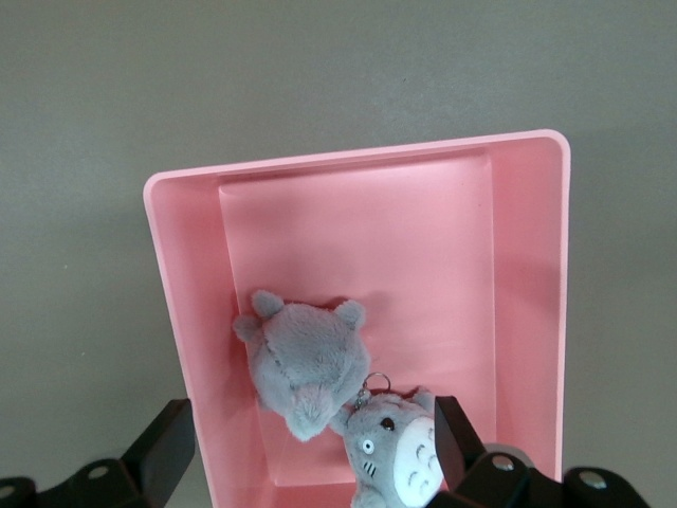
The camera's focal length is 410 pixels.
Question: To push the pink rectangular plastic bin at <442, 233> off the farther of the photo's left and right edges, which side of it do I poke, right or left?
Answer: right

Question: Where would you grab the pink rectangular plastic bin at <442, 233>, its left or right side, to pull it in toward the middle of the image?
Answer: left

